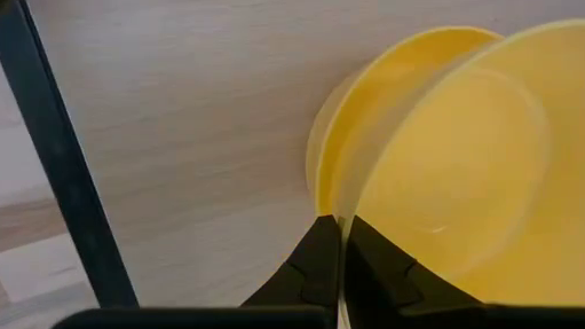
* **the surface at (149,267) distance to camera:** 16.6 centimeters.
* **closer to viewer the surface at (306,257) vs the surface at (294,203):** The surface at (306,257).
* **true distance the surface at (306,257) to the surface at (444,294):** 2.8 centimeters.
